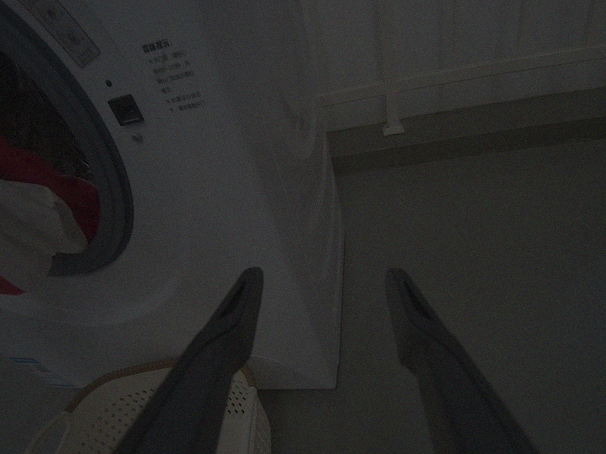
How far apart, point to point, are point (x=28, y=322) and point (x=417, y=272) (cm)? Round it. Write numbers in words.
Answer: Seventy-one centimetres.
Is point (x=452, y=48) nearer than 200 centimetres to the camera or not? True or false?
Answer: True.
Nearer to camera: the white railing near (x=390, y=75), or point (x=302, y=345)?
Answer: Point (x=302, y=345).
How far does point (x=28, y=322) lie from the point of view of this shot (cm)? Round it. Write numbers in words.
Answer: Forty-six centimetres.
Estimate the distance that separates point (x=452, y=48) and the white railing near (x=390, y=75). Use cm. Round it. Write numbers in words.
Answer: Twenty-two centimetres.
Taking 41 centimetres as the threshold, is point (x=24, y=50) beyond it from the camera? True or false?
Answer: False.
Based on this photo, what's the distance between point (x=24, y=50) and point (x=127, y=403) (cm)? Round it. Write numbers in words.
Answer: Forty-nine centimetres.
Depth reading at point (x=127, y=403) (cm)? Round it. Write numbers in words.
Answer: Forty-eight centimetres.
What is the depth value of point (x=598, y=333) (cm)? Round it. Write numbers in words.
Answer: Forty-seven centimetres.
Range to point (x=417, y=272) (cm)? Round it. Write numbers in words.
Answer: Sixty-eight centimetres.
